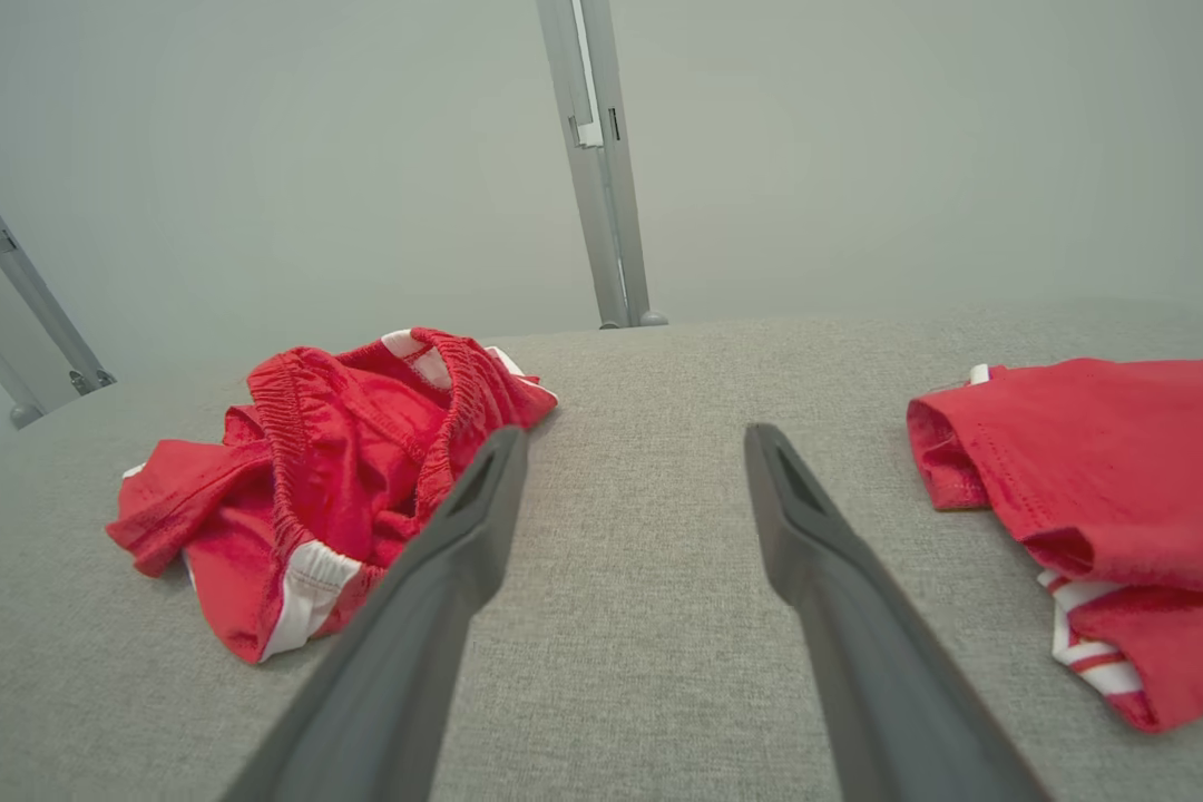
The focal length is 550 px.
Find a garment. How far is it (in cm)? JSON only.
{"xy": [291, 508], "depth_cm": 22.4}
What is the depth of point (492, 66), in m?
0.595
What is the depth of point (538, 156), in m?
0.643
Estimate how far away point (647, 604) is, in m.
0.217
